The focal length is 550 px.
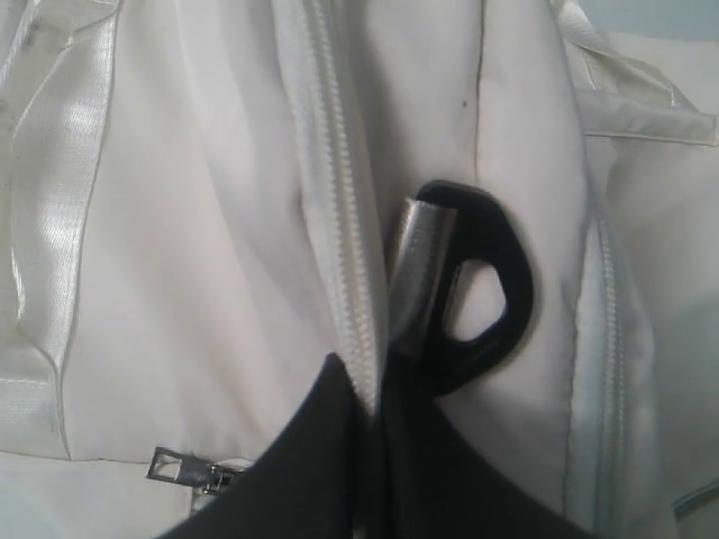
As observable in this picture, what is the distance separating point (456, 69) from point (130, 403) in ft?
0.59

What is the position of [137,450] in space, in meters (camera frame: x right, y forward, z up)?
(-0.087, 0.221, -0.082)

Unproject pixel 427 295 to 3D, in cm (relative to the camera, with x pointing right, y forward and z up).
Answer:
(1.5, 12.2, -1.1)

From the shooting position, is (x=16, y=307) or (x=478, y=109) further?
(x=16, y=307)

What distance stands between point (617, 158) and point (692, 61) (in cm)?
12.5

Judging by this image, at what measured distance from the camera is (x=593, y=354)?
131 mm

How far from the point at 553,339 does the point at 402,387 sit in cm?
4.9

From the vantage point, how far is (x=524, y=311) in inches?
4.88

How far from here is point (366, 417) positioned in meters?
0.10

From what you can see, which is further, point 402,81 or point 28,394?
point 28,394

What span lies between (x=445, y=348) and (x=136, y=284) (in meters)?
0.15

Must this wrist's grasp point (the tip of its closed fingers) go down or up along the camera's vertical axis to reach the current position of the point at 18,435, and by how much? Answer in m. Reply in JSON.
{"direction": "down", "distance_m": 0.044}

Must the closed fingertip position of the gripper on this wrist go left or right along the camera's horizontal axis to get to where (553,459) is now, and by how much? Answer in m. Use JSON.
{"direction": "right", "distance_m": 0.044}

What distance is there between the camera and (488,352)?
0.404 ft

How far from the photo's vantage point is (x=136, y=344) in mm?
224

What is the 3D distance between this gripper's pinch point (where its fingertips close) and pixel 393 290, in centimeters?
2.3

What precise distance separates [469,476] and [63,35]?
0.26 m

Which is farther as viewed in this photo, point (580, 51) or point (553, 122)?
point (580, 51)

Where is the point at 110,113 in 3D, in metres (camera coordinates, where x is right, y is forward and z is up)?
(-0.108, 0.244, 0.057)

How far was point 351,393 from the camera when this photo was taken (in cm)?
9.6

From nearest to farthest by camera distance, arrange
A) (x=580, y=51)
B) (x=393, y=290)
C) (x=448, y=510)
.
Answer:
(x=448, y=510) < (x=393, y=290) < (x=580, y=51)

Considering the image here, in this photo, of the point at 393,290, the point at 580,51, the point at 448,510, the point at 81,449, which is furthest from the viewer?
the point at 580,51

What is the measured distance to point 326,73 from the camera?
0.10 meters

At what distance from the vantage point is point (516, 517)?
62 millimetres

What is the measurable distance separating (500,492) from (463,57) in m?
0.10

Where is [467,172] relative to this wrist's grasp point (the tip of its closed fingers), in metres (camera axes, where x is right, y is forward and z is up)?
(0.025, 0.012, 0.049)

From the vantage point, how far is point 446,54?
12.9 cm
